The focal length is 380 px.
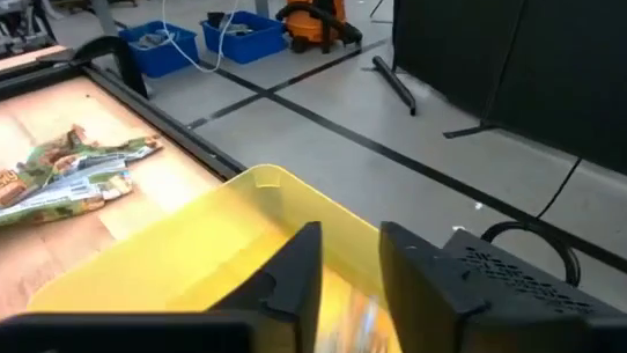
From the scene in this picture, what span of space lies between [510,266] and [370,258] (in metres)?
0.496

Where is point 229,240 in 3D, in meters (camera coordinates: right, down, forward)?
(-0.070, 0.053, 0.313)

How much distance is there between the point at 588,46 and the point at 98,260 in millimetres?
1834

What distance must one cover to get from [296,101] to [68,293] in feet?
6.914

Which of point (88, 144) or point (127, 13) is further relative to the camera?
point (127, 13)

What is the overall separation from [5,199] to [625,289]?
1640mm

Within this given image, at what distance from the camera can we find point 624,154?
1.579m

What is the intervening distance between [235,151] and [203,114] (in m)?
0.450

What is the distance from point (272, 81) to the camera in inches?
97.39

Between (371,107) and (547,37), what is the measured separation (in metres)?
0.925

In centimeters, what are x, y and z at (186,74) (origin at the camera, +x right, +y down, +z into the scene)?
(-88.2, -70.8, 259.7)

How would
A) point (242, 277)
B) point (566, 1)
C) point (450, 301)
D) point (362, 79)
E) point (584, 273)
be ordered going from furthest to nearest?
point (362, 79) > point (566, 1) > point (584, 273) > point (242, 277) > point (450, 301)

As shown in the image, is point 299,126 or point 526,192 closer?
point 526,192

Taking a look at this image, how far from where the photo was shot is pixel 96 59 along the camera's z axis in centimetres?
60.3

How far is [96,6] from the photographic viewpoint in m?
2.181

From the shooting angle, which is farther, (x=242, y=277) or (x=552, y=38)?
(x=552, y=38)

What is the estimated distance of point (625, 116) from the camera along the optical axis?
1504 mm

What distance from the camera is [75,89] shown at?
0.564 metres

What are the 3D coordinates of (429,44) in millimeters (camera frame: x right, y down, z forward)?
(682, -774, 2182)

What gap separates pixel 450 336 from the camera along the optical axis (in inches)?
2.49

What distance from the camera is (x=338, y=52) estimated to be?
2837 mm

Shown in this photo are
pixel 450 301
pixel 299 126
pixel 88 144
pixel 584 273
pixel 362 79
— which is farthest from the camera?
pixel 362 79

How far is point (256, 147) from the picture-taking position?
190.9 cm
